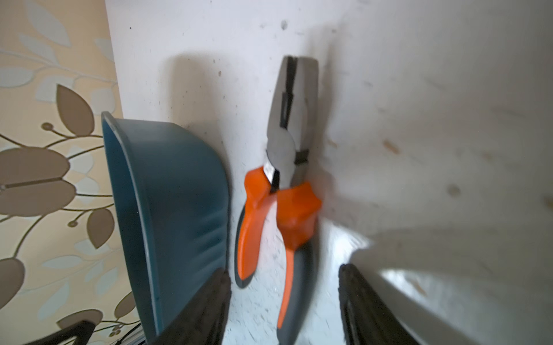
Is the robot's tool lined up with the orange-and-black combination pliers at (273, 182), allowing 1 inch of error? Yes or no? No
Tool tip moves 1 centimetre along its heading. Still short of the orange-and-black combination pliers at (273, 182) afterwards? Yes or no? Yes
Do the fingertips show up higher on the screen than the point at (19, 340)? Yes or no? Yes
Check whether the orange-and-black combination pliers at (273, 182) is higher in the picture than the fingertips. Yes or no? Yes
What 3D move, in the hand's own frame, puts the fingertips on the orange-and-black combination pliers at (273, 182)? 4 mm left, 36 mm up and 26 mm forward
